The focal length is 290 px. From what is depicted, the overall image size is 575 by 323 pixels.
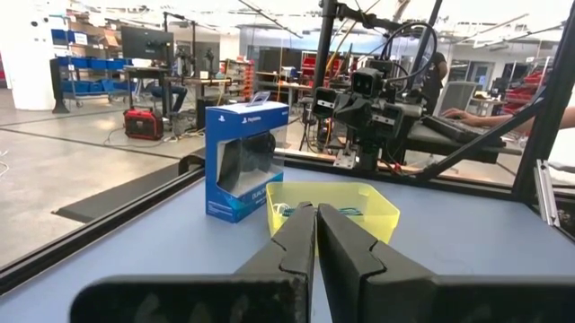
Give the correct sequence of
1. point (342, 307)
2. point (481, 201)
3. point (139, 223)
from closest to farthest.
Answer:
point (342, 307)
point (139, 223)
point (481, 201)

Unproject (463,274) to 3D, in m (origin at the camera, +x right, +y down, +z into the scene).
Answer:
(0.274, 0.174, 0.456)

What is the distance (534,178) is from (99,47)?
615.5cm

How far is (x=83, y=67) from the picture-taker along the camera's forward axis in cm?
493.9

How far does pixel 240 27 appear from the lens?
5291 mm

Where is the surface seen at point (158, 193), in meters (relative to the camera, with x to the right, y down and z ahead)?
(-0.274, 0.060, 0.603)

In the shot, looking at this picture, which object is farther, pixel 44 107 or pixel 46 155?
pixel 44 107

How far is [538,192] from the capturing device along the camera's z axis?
70.3cm

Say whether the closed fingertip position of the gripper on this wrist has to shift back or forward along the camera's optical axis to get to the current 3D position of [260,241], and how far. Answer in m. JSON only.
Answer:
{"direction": "forward", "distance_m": 0.382}

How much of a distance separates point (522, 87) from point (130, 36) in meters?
5.853

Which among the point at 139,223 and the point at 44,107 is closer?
the point at 139,223

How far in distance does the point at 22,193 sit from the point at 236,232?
283.2 centimetres

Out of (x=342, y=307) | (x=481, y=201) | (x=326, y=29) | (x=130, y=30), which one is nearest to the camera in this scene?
(x=342, y=307)

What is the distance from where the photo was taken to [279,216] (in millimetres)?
428

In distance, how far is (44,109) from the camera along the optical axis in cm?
483.8

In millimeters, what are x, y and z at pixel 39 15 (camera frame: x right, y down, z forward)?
(-3933, -2332, 4519)

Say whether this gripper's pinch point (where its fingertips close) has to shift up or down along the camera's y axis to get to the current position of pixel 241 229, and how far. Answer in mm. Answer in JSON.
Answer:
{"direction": "down", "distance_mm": 98}

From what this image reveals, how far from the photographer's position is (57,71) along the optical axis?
477.5 cm

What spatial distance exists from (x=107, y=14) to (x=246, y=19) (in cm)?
238.8

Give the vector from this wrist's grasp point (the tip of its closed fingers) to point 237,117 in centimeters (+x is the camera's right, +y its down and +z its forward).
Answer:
(-9.7, -9.6, 37.1)

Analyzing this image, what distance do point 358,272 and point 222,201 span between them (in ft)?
1.665

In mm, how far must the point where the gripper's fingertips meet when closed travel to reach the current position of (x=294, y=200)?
456

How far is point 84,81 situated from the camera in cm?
498.9

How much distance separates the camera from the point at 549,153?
70.9 centimetres

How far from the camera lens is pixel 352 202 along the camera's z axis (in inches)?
22.86

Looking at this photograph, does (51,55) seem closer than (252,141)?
No

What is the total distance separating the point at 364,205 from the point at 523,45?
17.905ft
